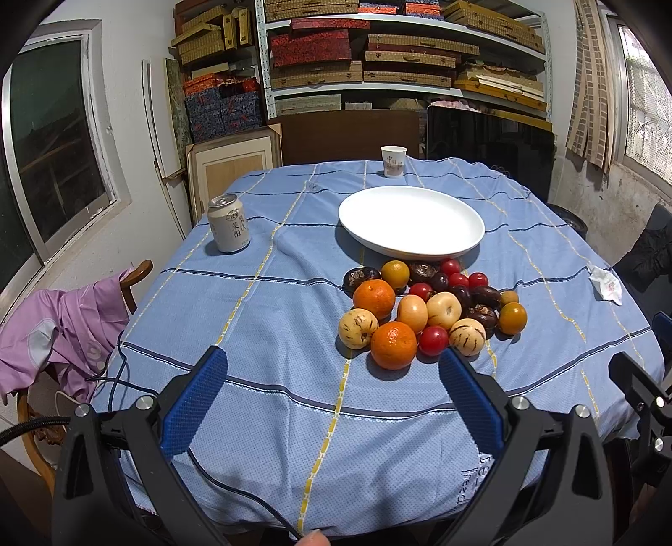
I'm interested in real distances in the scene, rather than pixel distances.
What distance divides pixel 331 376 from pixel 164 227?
1.554 meters

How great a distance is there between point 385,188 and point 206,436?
51.6 centimetres

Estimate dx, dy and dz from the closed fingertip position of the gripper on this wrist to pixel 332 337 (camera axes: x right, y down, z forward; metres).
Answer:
(0.000, 0.031, 0.144)

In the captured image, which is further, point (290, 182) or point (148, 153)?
point (148, 153)

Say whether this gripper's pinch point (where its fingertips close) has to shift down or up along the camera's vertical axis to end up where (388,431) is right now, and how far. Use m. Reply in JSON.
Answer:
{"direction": "down", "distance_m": 0.095}

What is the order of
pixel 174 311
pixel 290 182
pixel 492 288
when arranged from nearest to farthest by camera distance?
pixel 492 288
pixel 174 311
pixel 290 182

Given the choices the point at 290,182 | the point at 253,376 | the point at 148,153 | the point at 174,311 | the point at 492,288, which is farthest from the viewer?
the point at 148,153

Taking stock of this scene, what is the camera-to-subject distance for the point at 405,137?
1.324 meters

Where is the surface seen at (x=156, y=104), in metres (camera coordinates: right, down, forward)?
(-1.045, -1.028, 1.009)

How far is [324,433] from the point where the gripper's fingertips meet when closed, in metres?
0.113

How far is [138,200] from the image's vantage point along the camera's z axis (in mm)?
1090

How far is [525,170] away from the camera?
4.109 feet

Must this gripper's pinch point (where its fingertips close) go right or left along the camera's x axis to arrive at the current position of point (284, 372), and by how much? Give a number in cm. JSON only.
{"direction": "left", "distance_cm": 4.7}

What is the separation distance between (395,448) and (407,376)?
77 mm

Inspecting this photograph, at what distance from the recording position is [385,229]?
43.0 cm

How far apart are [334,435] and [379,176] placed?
65.9cm

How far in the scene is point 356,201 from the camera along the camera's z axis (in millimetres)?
478

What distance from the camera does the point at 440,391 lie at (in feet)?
0.691

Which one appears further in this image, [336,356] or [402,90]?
[402,90]

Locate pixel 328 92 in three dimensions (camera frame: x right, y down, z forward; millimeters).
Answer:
(-21, -1099, 1254)

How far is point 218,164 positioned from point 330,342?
5.013 ft

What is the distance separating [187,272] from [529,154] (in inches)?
75.19

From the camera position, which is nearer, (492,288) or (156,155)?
(492,288)

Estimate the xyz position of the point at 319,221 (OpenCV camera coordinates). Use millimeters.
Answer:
(-24, -106, 486)

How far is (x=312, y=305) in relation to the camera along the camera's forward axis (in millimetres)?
314

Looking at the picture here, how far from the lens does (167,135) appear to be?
118.9cm

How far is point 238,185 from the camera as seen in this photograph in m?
0.695
